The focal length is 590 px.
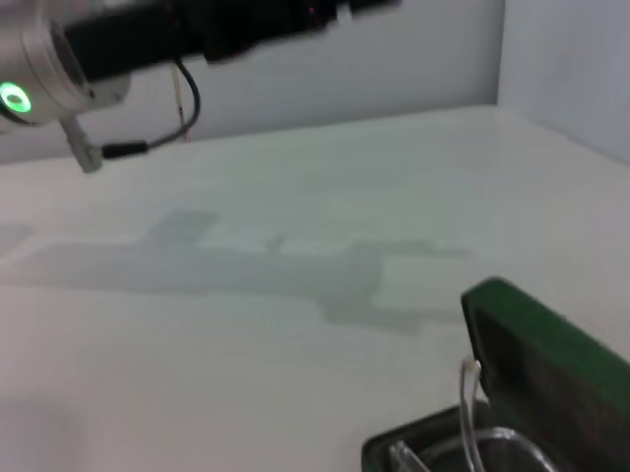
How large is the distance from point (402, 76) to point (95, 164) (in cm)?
44.9

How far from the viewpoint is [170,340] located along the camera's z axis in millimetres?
341

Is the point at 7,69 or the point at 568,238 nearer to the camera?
the point at 7,69

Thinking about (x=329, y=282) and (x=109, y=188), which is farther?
(x=109, y=188)

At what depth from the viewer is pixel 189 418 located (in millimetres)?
286

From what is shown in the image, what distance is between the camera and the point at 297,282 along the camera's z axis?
395 mm

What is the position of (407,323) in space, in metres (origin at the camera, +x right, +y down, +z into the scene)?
(0.050, 0.050, 0.352)

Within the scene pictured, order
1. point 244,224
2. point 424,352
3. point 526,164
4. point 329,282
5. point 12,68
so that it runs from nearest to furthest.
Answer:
point 12,68
point 424,352
point 329,282
point 244,224
point 526,164

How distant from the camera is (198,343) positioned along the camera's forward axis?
33.7 cm

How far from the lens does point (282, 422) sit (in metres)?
0.282

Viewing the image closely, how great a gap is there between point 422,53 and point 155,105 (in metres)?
0.303

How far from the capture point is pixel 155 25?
0.257m

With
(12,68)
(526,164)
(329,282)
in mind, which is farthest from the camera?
(526,164)

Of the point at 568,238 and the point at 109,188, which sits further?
the point at 109,188

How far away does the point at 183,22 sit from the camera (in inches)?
10.02

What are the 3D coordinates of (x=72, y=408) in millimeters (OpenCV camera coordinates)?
(-121, 83, 293)

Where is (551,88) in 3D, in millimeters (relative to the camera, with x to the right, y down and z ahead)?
(240, -157, 628)

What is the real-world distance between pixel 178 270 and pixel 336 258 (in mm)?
110

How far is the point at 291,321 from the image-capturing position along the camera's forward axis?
0.356 m

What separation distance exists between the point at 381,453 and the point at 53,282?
262 millimetres

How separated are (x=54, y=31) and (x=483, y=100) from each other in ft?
1.861

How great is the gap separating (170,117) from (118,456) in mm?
442

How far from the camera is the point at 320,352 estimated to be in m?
0.328
